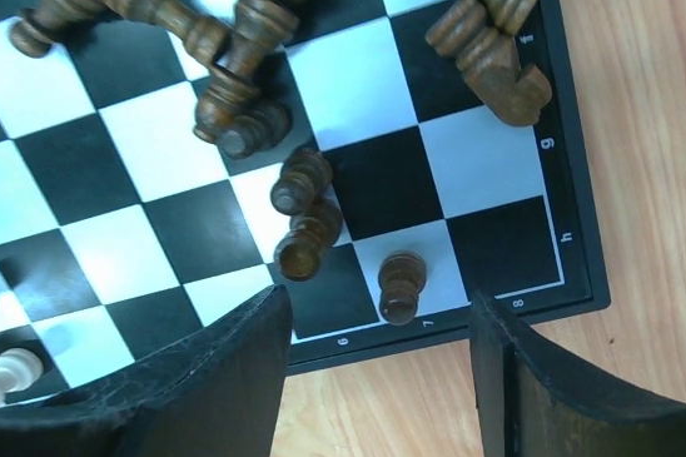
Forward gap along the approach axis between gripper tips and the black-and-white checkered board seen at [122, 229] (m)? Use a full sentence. Looking down the gripper's axis, the fingertips are behind the black-and-white checkered board seen at [122, 229] by 0.036 metres.
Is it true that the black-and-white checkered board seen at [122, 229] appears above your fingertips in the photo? Yes.
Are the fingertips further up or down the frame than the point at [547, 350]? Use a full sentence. The fingertips are further up in the frame.
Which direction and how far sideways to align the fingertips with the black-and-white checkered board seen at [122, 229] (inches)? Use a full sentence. Centering the tool tip on the black-and-white checkered board seen at [122, 229] calls for a sideways translation of 3.5 inches left.
